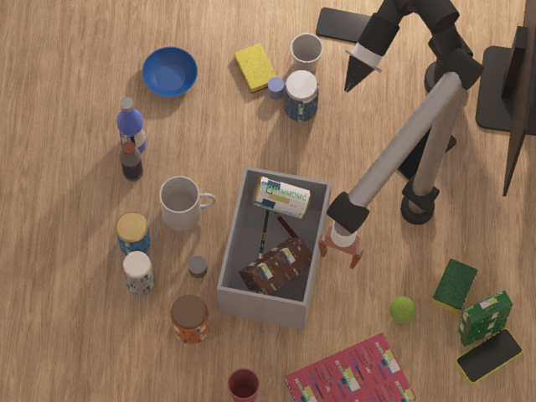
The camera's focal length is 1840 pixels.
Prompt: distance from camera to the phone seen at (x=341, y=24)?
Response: 14.7 ft from the camera.

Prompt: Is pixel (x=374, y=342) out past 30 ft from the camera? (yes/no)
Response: no

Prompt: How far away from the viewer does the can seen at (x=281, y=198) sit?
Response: The can seen at (x=281, y=198) sits about 13.5 ft away.

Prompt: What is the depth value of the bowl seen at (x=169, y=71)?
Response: About 14.5 ft from the camera.

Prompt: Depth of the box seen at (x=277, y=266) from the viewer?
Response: Looks like 13.4 ft.

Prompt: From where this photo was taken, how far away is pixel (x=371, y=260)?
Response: 13.9 ft or so.

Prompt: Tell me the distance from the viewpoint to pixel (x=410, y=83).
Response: Pixel (x=410, y=83) sits about 14.5 ft away.

